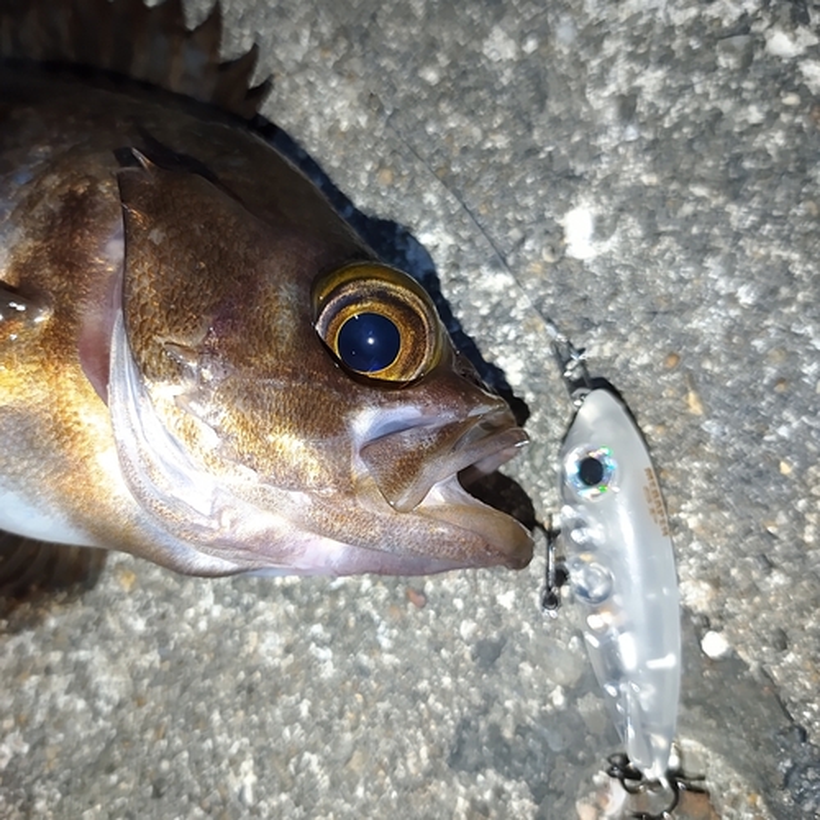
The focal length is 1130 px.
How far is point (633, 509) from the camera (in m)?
0.14
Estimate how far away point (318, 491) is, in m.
0.11
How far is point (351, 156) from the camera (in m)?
0.14
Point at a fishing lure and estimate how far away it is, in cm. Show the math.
Pixel: (620, 576)
Edges: (551, 325), (660, 817)
Size in the image = sqrt((660 - 551)^2 + (817 - 325)^2) = 504 px
Real size: about 6.3 cm
Distance from the camera = focal length * real size / size in the image = 1130 * 6.3 / 504 = 14.1 cm
